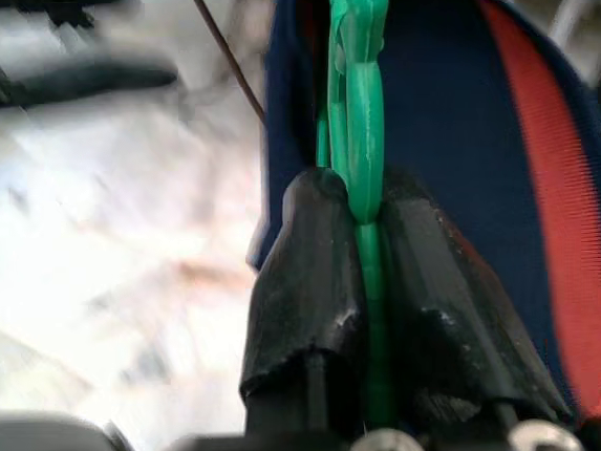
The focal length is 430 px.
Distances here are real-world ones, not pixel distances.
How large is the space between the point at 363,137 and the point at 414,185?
1.5cm

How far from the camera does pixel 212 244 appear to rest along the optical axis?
1.00 metres

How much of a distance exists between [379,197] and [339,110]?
0.03 meters

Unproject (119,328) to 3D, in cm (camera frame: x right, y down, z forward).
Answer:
(-36.5, 20.8, 86.0)

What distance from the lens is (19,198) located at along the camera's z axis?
0.96m

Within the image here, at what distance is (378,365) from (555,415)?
0.091 feet

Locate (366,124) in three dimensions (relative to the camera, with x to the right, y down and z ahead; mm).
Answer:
(11, -16, 68)

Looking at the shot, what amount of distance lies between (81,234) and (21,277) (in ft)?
0.46

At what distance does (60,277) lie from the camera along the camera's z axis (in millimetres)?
890

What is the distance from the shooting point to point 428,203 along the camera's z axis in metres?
0.07

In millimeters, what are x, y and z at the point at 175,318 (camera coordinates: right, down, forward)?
(-260, 193, 888)

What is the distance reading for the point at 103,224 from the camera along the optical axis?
0.97 m

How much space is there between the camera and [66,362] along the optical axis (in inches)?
32.38

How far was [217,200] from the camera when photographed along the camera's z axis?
1.09m

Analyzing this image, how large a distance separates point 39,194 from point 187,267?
38.3cm

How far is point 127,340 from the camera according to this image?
851 millimetres

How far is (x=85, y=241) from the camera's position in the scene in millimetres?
938

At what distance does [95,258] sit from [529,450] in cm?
98.7

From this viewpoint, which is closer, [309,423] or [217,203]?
[309,423]

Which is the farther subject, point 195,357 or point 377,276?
point 195,357

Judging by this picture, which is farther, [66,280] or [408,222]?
[66,280]
